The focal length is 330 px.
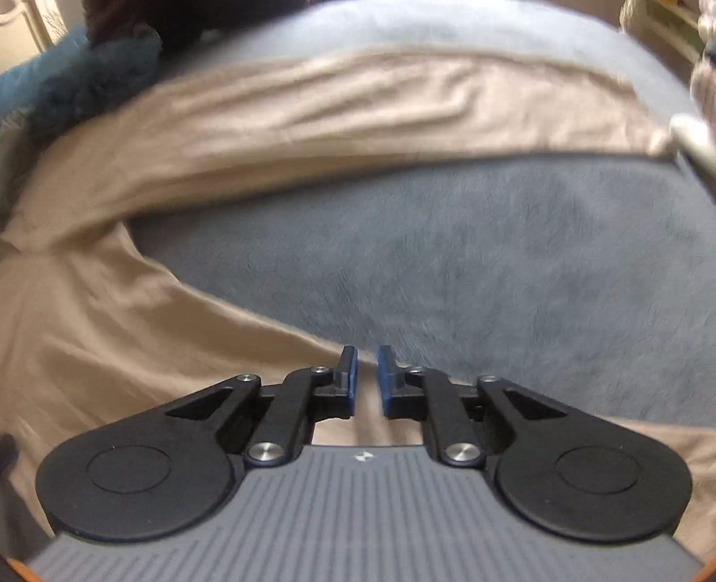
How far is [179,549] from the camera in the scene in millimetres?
34

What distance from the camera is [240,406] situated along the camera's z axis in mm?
77

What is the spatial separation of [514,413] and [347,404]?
4.7 centimetres

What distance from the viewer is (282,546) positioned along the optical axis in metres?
0.038

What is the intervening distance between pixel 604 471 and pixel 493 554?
30mm

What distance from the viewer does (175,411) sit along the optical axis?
7.1cm

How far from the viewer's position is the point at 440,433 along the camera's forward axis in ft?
0.217

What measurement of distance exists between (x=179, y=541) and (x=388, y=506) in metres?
0.035

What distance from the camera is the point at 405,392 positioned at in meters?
0.094

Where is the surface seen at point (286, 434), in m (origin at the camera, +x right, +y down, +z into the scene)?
(-0.017, 0.029, 0.066)

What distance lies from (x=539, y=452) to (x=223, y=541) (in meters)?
0.060

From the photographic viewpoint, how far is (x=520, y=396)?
0.267 ft

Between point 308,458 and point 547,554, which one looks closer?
point 547,554

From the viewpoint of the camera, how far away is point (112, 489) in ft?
0.132

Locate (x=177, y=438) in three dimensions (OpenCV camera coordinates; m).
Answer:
(-0.040, 0.030, 0.059)

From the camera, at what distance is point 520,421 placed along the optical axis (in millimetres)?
67

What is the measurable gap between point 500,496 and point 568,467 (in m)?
0.016

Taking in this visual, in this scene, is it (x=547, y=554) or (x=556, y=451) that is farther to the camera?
(x=556, y=451)

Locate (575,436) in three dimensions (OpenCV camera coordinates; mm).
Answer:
(46, 30, 58)

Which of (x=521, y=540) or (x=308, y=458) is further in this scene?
(x=308, y=458)
